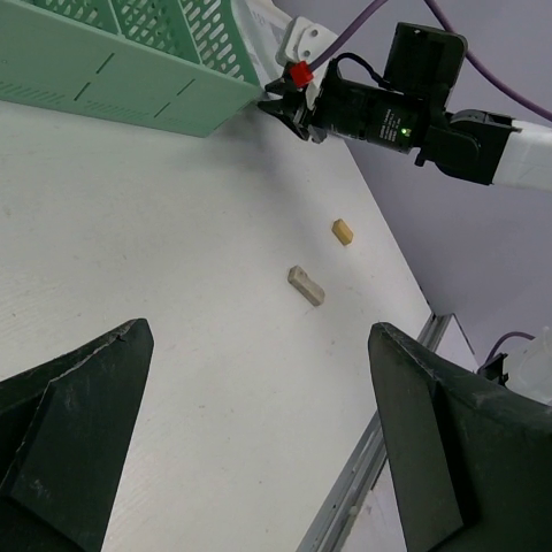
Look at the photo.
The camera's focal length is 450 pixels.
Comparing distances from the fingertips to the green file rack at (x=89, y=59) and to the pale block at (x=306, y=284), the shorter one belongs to the green file rack.
